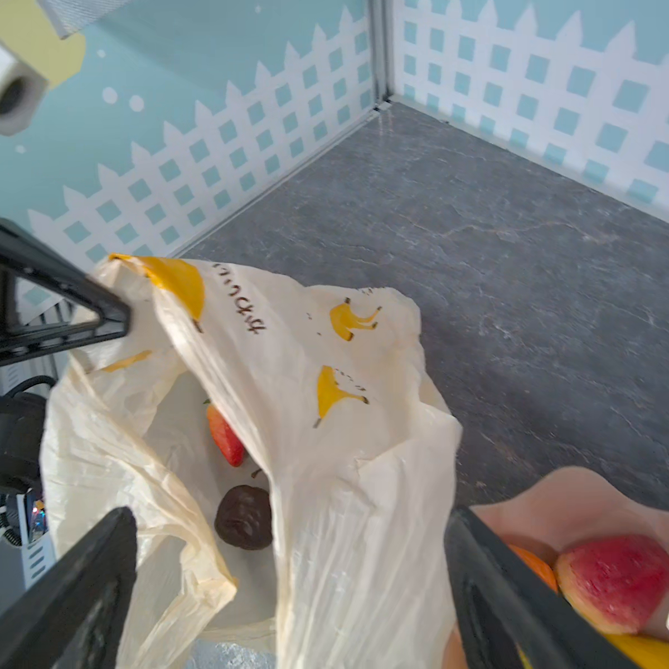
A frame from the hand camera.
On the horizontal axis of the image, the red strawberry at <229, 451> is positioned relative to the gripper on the left.
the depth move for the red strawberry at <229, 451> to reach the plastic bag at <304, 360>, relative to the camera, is closer
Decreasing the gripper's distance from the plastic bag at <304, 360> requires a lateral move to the right.
